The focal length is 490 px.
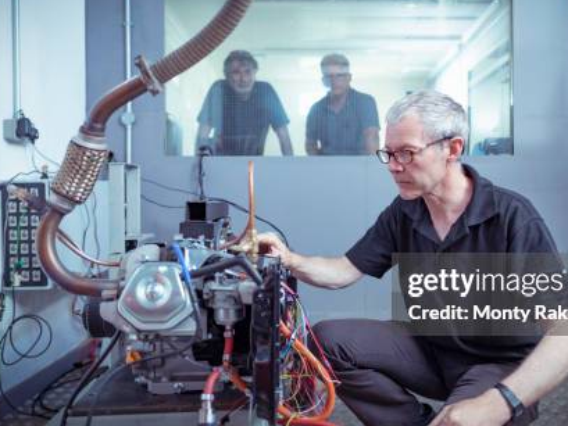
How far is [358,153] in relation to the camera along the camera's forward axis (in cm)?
268

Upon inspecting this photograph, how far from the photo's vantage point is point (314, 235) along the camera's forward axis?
105 inches

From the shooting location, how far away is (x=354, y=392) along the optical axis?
1.40 meters

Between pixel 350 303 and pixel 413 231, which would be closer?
pixel 413 231

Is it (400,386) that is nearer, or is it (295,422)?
(295,422)

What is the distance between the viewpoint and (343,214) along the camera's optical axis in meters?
2.65

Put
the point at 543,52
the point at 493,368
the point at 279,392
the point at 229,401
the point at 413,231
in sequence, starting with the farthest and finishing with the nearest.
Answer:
the point at 543,52
the point at 413,231
the point at 493,368
the point at 229,401
the point at 279,392

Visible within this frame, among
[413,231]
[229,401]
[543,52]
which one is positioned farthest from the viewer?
[543,52]

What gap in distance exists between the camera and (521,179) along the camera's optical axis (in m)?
2.58

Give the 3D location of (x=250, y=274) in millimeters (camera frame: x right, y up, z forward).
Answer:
(-55, -103, 848)

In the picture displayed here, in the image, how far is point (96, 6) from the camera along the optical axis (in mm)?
2689

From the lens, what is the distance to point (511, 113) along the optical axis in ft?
8.54

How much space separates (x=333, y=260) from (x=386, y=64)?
1503mm

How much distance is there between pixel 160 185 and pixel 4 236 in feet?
2.87

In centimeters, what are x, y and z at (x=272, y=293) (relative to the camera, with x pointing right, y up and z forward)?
(-2, -14, 85)

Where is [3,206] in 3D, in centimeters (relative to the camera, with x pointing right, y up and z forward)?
(-106, 3, 196)

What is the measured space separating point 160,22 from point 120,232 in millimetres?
1247

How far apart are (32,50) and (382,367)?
194 cm

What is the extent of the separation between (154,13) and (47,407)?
6.46 feet

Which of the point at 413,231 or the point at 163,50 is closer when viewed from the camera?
the point at 413,231

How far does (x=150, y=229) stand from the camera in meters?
2.71

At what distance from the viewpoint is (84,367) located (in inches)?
94.6

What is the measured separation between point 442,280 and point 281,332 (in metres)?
0.64
